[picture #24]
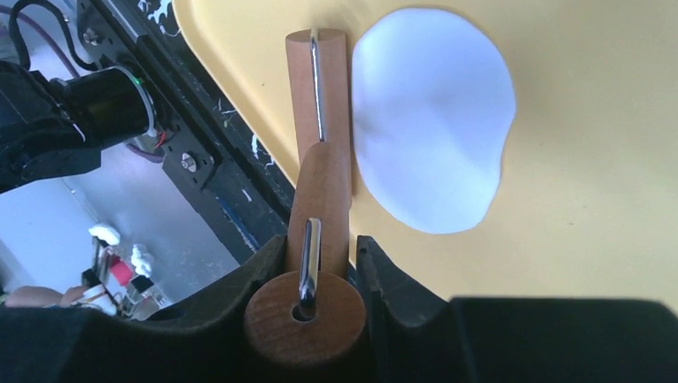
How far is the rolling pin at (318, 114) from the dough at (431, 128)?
about 5.8 cm

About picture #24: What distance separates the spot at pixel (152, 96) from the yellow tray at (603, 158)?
about 33.9 cm

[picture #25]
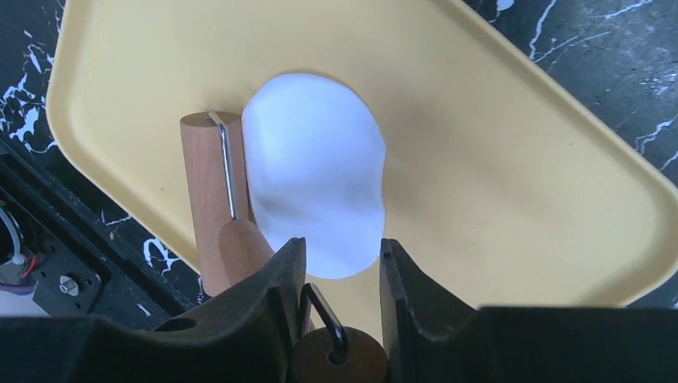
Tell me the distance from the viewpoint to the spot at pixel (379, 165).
about 20.8 cm

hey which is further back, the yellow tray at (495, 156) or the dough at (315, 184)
the dough

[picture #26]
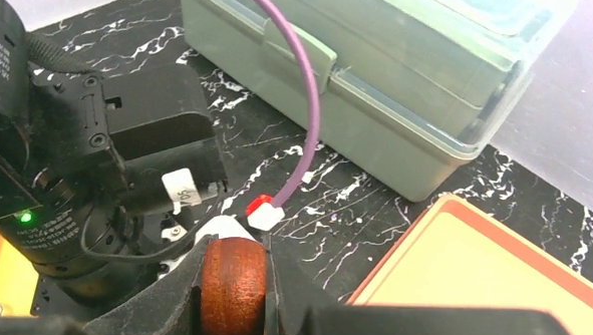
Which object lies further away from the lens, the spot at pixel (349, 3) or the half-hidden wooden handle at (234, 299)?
the spot at pixel (349, 3)

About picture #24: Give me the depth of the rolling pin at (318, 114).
about 20.2 cm

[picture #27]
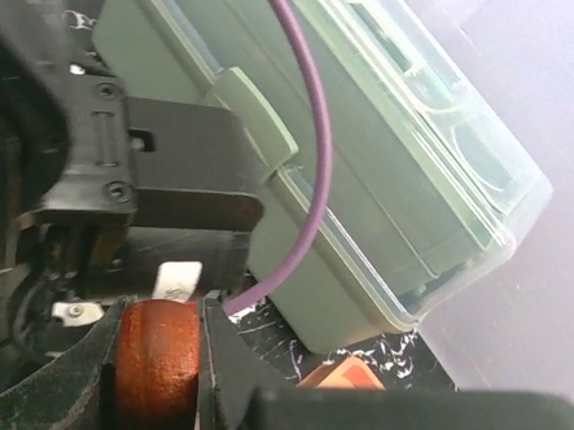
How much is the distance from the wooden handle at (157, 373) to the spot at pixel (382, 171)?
about 38.2 cm

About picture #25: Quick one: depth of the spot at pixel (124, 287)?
about 34.8 cm

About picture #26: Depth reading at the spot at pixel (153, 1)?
about 68.5 cm

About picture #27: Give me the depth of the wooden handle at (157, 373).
about 9.2 cm

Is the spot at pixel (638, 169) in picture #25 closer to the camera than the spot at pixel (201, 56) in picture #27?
yes

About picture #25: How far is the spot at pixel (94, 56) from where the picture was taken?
about 25.4 cm

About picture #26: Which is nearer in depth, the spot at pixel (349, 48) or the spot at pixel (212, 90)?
the spot at pixel (349, 48)

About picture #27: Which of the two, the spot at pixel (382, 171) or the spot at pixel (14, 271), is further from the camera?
the spot at pixel (382, 171)

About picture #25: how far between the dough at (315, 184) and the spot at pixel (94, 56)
about 15.3 cm

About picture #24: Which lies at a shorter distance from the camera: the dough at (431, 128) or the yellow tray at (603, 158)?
the yellow tray

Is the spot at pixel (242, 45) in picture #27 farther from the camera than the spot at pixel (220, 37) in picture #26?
no

